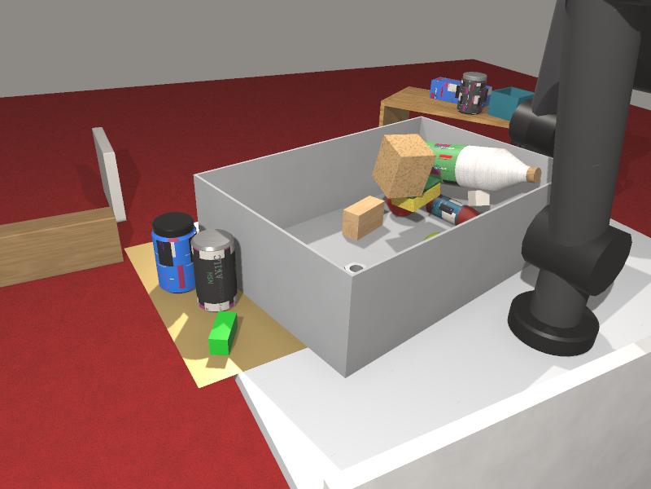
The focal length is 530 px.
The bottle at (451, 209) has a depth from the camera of 1124 millimeters.
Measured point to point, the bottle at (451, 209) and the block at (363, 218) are 202 millimeters apart.
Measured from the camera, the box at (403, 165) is 977 millimeters away.
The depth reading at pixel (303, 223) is 1128 millimeters.
